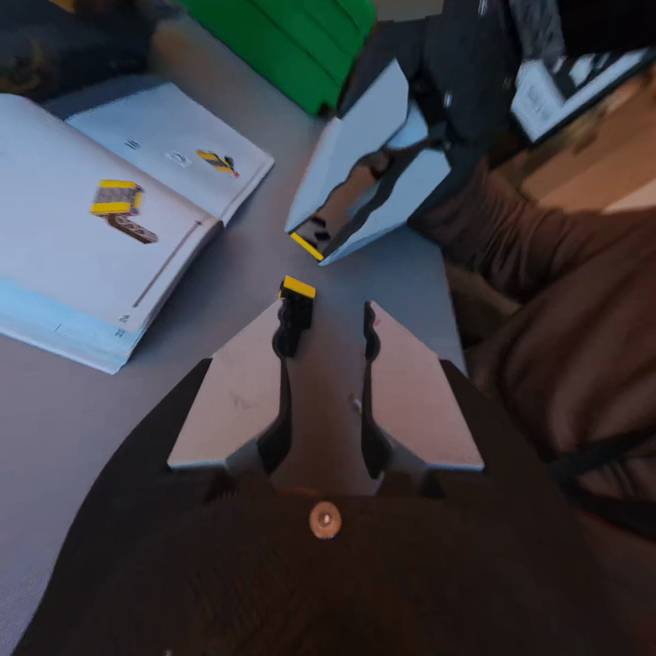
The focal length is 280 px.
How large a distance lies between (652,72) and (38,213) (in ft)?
23.118

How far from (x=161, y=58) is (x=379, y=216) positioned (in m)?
0.260

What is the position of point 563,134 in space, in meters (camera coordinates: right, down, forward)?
(3.814, -3.134, 4.449)

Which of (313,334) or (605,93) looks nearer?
(313,334)

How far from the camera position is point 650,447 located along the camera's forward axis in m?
0.207

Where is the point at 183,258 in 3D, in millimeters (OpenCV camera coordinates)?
(-72, -35, 137)

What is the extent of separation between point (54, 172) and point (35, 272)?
5.0 cm

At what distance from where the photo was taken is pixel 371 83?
14.1 cm

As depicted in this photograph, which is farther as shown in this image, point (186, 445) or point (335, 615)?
point (186, 445)

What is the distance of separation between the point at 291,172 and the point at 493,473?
296mm

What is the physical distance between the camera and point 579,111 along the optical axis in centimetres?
63.1

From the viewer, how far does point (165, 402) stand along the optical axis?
0.078 metres

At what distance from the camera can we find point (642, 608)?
0.178 metres

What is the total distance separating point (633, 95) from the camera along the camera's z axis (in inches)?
158.56

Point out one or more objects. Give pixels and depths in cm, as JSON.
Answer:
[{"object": "open instruction booklet", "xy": [106, 213], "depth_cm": 12.6}, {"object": "tile", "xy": [306, 246], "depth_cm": 16.9}, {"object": "green box", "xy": [294, 46], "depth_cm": 31.4}, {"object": "brown sleeve", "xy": [568, 319], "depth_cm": 27.8}]

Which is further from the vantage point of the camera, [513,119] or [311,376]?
[513,119]

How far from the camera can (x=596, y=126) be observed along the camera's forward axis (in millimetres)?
4246

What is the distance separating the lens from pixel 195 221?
0.148 m
